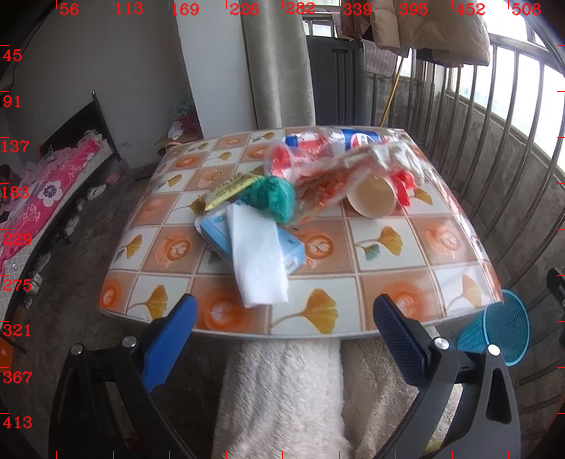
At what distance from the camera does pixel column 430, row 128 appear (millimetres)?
1097 mm
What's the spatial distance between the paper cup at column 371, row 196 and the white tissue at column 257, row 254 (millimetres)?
177 mm
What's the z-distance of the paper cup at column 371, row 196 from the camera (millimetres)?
281 mm
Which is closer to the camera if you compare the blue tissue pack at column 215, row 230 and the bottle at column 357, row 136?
The blue tissue pack
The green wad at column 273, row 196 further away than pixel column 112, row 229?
No
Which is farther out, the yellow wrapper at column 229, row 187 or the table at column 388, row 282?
The yellow wrapper
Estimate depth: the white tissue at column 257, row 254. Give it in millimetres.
222 mm
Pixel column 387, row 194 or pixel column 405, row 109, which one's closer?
Pixel column 387, row 194
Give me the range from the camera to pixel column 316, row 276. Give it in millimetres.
241 mm
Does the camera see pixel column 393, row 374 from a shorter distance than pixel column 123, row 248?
Yes
